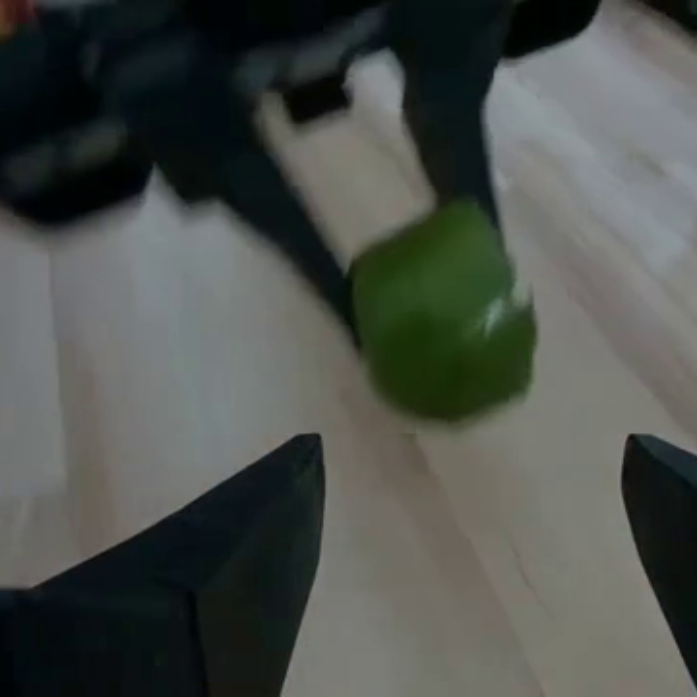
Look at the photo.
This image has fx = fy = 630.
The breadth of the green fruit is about four centimetres.
